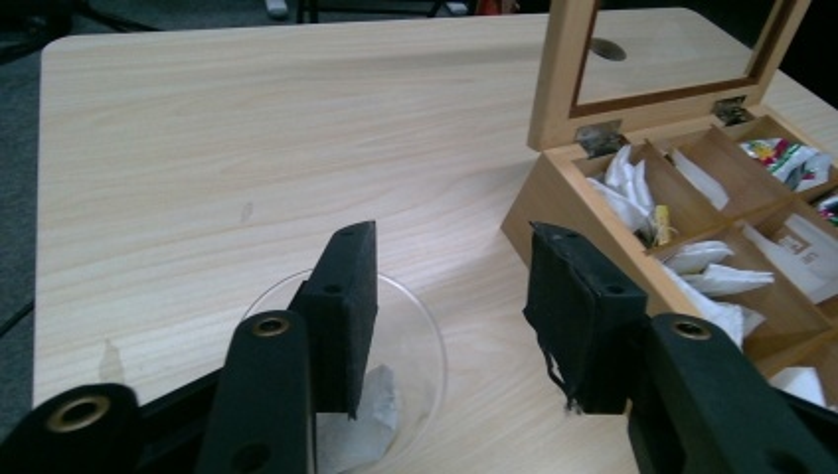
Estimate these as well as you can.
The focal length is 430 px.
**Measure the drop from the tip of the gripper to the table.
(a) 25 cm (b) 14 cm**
b

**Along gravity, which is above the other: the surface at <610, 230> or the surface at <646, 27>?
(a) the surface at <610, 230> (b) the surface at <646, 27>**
b

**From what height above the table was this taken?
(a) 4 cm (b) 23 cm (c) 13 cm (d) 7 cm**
b

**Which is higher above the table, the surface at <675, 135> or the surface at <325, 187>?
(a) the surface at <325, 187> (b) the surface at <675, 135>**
b

